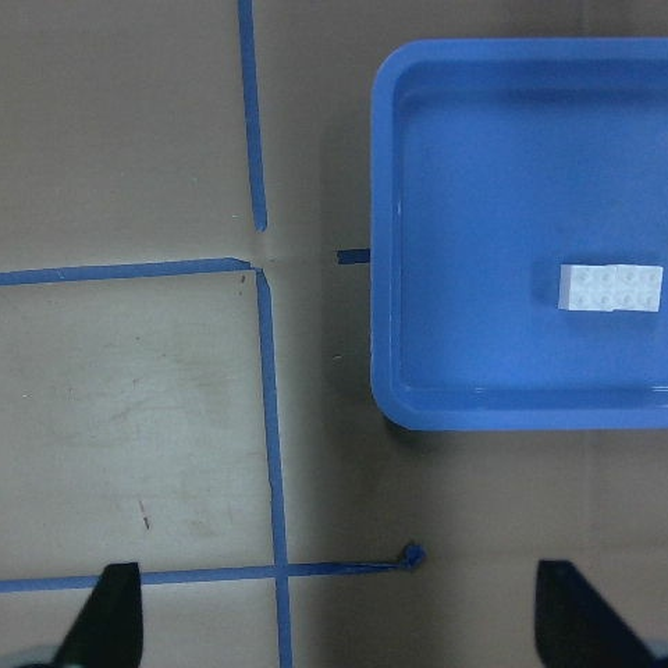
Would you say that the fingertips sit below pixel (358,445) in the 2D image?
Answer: yes
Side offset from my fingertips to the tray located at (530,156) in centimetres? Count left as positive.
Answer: -15.7
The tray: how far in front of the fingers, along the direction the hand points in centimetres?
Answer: 32.3
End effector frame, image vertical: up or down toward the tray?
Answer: up
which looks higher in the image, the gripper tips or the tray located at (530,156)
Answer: the tray located at (530,156)
